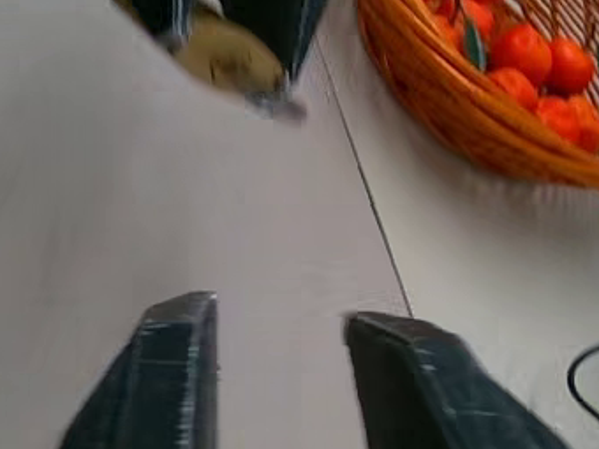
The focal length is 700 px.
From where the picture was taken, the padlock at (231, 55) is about 11.9 cm away.
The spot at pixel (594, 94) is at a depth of 51.4 cm.
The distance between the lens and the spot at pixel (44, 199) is 25.9 cm.
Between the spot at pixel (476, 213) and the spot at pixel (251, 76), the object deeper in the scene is the spot at pixel (476, 213).
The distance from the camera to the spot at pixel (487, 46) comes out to 46.7 cm.
